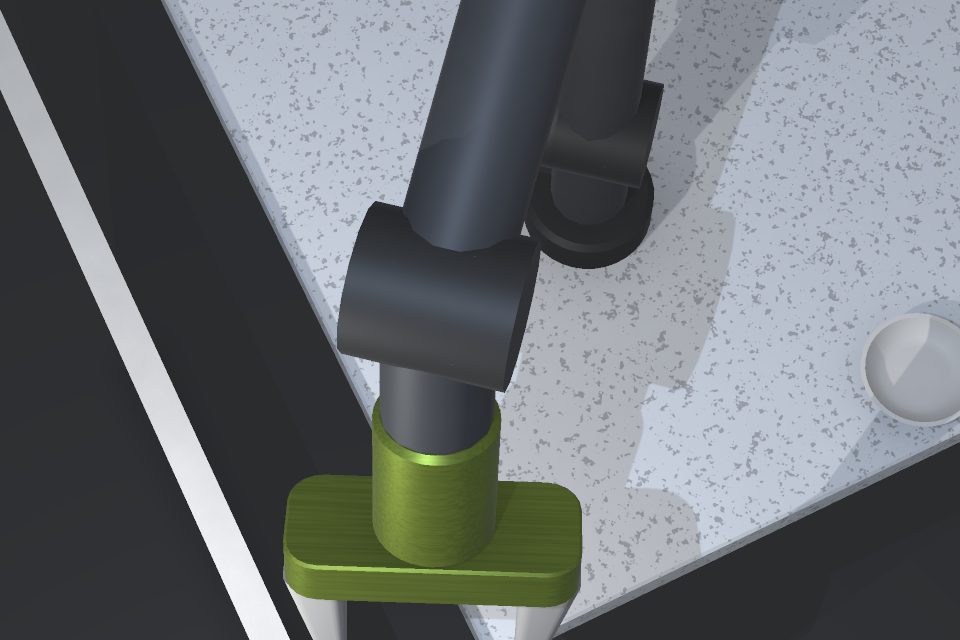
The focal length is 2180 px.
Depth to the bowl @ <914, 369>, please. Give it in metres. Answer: 1.39 m
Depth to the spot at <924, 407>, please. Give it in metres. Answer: 1.38 m
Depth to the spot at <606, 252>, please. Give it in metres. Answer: 1.40 m
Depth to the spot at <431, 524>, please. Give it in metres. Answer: 0.95 m
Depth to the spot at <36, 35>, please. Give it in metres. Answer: 2.43 m
